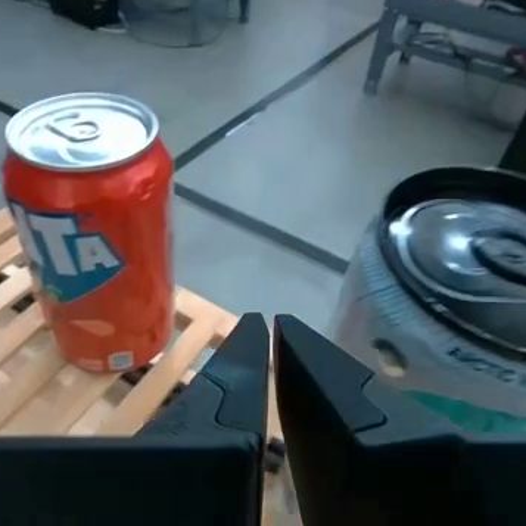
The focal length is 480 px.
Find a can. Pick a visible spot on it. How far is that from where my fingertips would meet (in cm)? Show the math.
Where the fingertips would meet: at (281, 337), depth: about 10.9 cm
Can: at (87, 167), depth: about 16.1 cm
Forward = object depth - fingertip depth = 16.1 - 10.9 = 5.2 cm
Right of the fingertips: about -6.0 cm
Down from the fingertips: about -4.8 cm
Distance = sqrt(forward^2 + right^2 + down^2) = sqrt(5.2^2 + (-6.0)^2 + (-4.8)^2) = 9.3 cm
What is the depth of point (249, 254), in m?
1.75
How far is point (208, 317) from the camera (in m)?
0.27
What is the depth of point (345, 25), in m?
3.51
